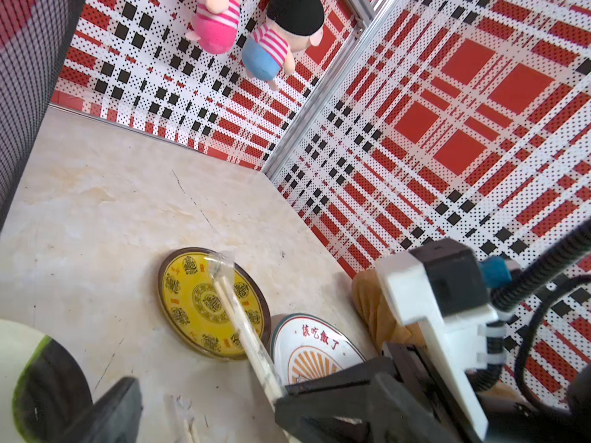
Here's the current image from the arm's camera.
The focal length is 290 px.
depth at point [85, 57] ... 0.46 m
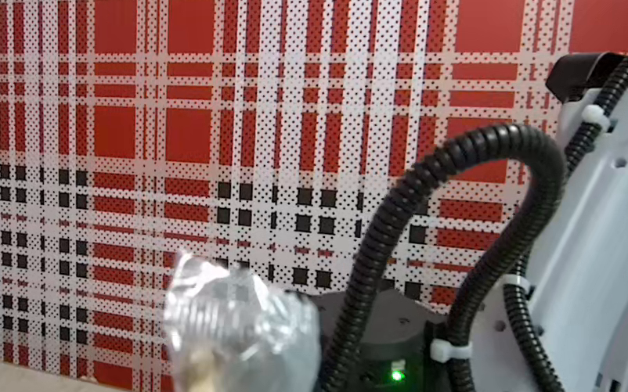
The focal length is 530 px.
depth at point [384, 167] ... 0.69 m
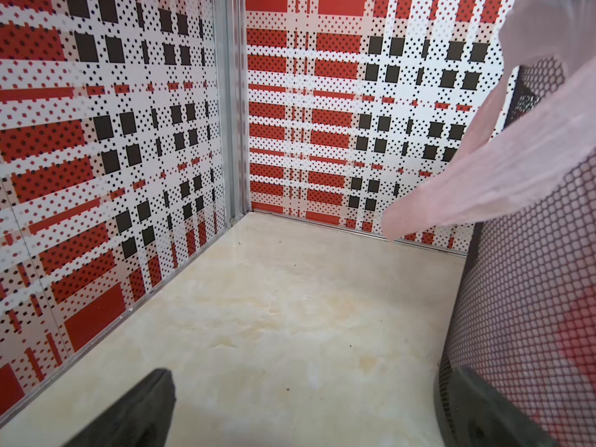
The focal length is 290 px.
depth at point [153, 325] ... 0.31 m
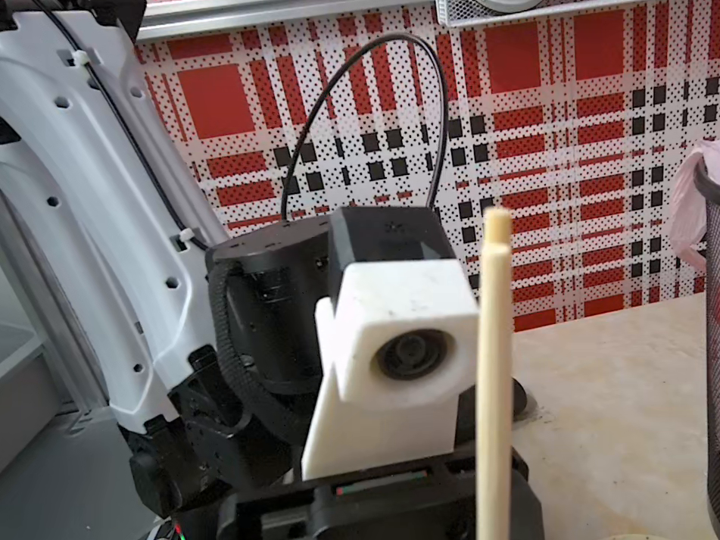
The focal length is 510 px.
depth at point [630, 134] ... 0.66 m
